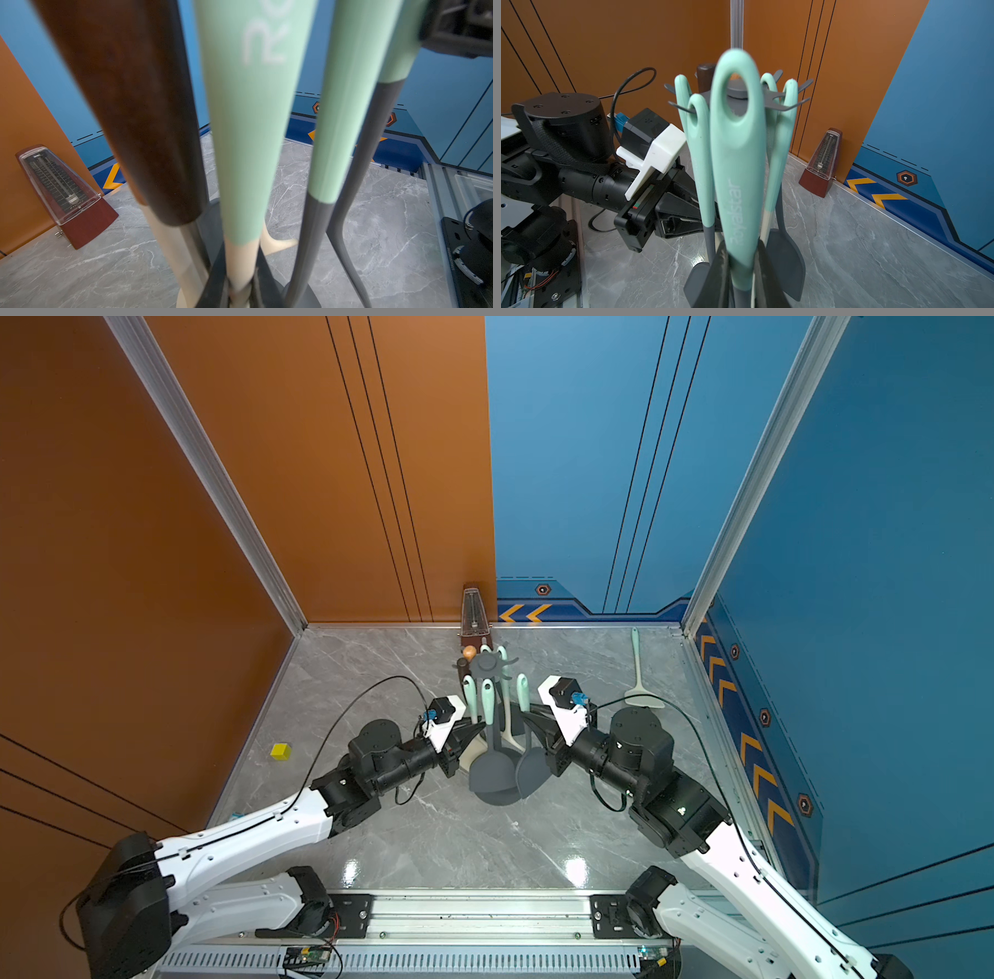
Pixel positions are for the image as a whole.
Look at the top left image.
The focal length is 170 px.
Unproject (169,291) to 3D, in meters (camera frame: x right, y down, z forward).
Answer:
(-0.124, 0.227, 0.297)

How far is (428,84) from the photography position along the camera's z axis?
0.451m

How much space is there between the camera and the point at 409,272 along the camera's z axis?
297 millimetres

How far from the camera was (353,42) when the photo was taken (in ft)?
0.137

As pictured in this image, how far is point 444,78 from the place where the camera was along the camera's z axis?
430mm

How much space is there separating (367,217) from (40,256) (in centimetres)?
71.0

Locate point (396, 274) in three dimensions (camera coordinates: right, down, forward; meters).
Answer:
(0.269, 0.199, 0.296)

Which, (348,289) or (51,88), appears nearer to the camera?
(348,289)

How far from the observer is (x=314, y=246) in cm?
7.8

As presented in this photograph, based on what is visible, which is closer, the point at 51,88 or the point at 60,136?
the point at 51,88

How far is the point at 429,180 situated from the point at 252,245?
64.3 centimetres

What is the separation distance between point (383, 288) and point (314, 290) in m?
0.114

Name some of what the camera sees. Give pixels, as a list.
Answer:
- dark wooden handle (128,106)
- cream-necked utensil (247,133)

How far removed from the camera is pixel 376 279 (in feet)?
0.960

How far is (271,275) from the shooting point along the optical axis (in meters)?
0.072

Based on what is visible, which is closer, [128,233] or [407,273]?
[407,273]

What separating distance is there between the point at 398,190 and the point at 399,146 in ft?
0.552

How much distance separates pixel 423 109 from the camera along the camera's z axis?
0.474 metres
